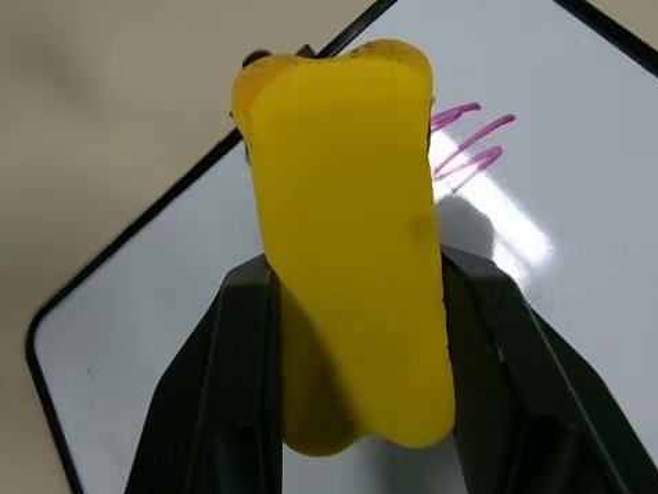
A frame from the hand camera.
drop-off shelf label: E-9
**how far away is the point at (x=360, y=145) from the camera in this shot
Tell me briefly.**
Depth: 0.083 meters.

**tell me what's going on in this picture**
a black gripper is holding a yellow eraser-like block over a whiteboard with some scribbles on it.

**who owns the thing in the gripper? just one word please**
unknown

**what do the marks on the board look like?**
they're a few pinkish-purple scribbled strokes.

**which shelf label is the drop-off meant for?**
shelf E-9

